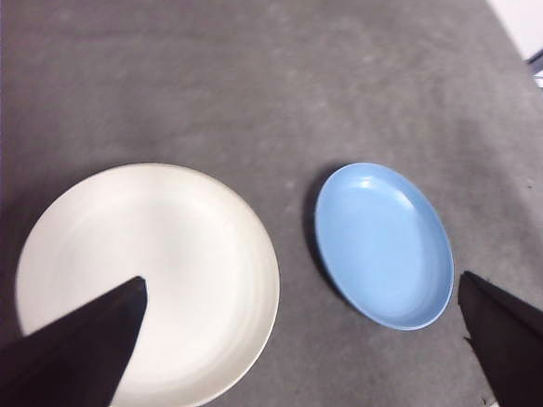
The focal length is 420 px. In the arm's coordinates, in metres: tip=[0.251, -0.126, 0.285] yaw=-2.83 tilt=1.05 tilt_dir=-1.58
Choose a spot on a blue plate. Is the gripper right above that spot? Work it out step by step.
Blue plate: pixel (381, 234)
Going straight down, the gripper lands at: (136, 405)
Error right in the image: about 0.246 m
Error up in the image: about 0.198 m
Image right, in the arm's axes = (cos(yaw), sin(yaw)) = (cos(-2.83), sin(-2.83)) = (-0.952, -0.307)
Image up, in the arm's axes = (-sin(yaw), cos(yaw)) = (0.307, -0.952)
Move = error right * image right + error up * image up = 0.246 * (-0.952, -0.307) + 0.198 * (0.307, -0.952) = (-0.173, -0.264) m
Target = tip + move = (0.251, -0.126) + (-0.173, -0.264) = (0.078, -0.390) m
Length of the move = sqrt((-0.173)^2 + (-0.264)^2) = 0.316 m
Lined up (within 0.02 m)? 0.316 >= 0.02, so no
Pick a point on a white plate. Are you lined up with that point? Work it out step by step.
White plate: pixel (164, 223)
Going straight down, the gripper lands at: (136, 405)
Error right in the image: about -0.009 m (as if seen from straight overhead; perspective puts the point's pixel right of the landing spot)
Error up in the image: about 0.147 m
Image right, in the arm's axes = (cos(yaw), sin(yaw)) = (cos(-2.83), sin(-2.83)) = (-0.952, -0.307)
Image up, in the arm's axes = (-sin(yaw), cos(yaw)) = (0.307, -0.952)
Move = error right * image right + error up * image up = -0.009 * (-0.952, -0.307) + 0.147 * (0.307, -0.952) = (0.054, -0.137) m
Target = tip + move = (0.251, -0.126) + (0.054, -0.137) = (0.305, -0.263) m
Length of the move = sqrt(0.054^2 + (-0.137)^2) = 0.147 m
Lined up (within 0.02 m)? 0.147 >= 0.02, so no
